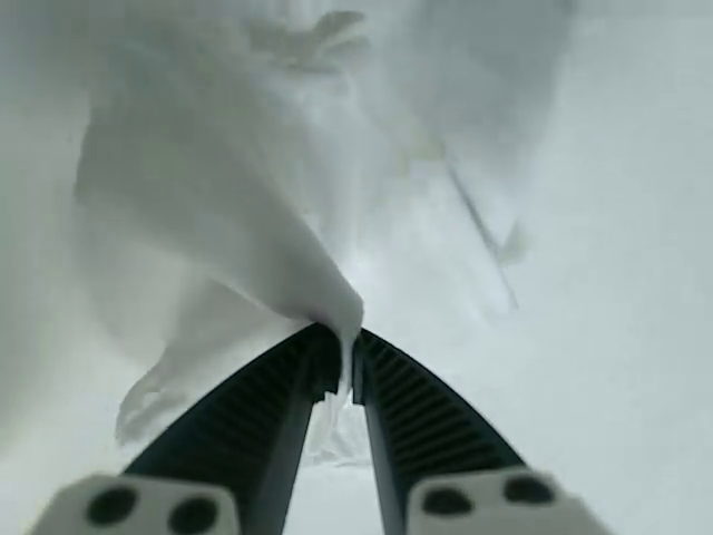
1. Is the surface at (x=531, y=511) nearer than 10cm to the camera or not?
Yes
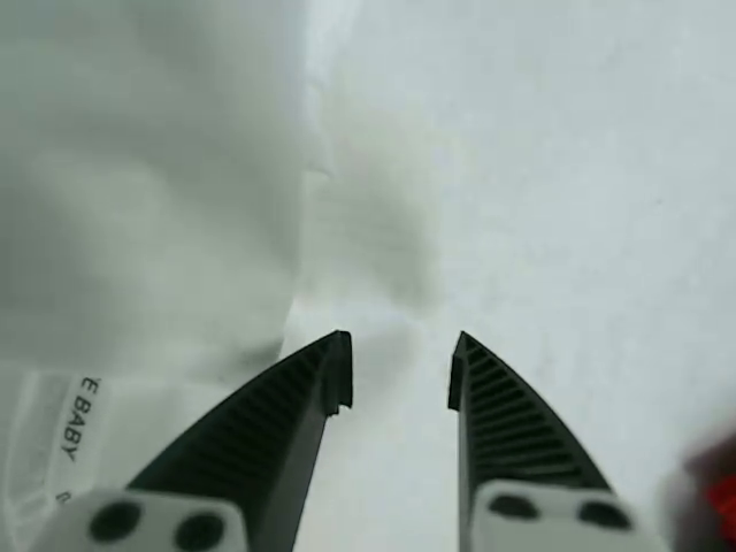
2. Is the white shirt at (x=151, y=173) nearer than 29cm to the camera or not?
Yes
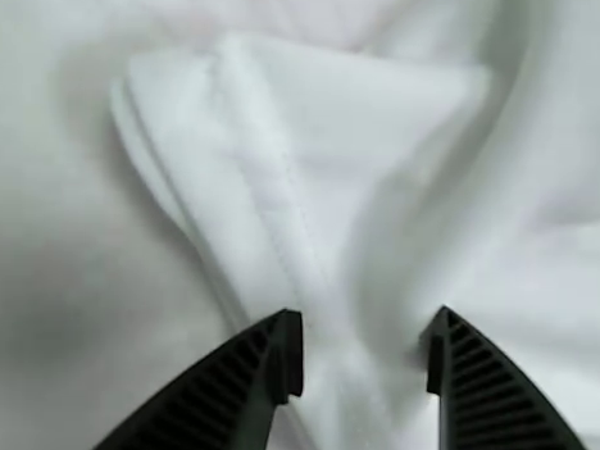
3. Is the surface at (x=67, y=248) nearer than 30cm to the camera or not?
Yes
